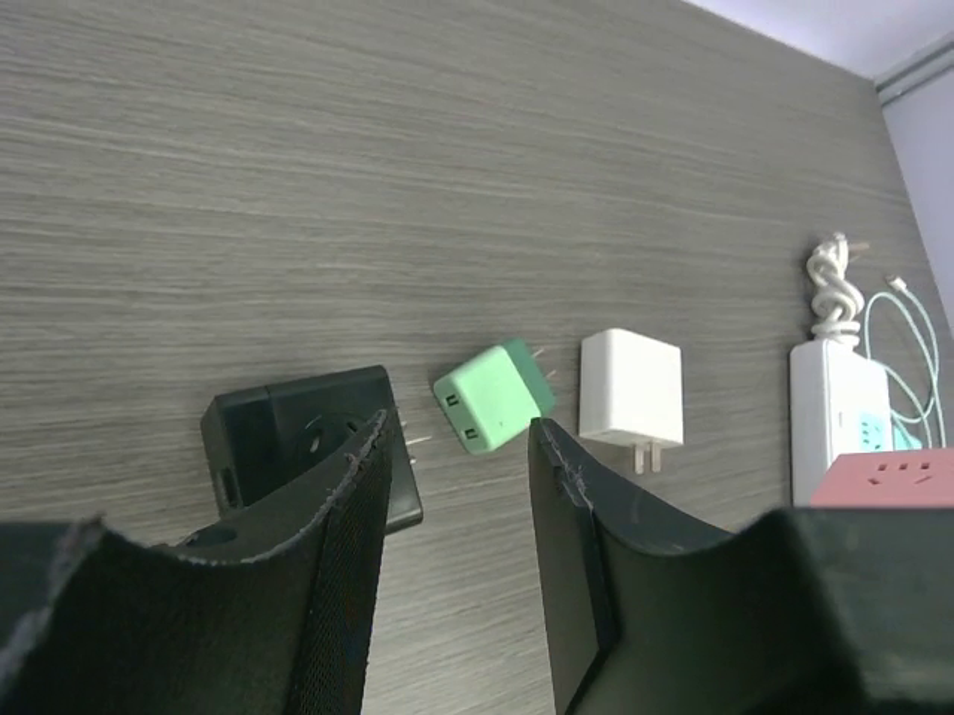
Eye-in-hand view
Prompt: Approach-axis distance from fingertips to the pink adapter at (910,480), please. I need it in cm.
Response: 0.7 cm

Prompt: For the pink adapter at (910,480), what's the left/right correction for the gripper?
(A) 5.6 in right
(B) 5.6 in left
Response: (A) 5.6 in right

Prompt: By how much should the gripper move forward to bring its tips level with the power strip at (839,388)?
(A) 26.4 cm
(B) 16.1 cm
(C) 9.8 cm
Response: (B) 16.1 cm

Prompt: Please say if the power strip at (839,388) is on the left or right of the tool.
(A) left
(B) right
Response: (B) right

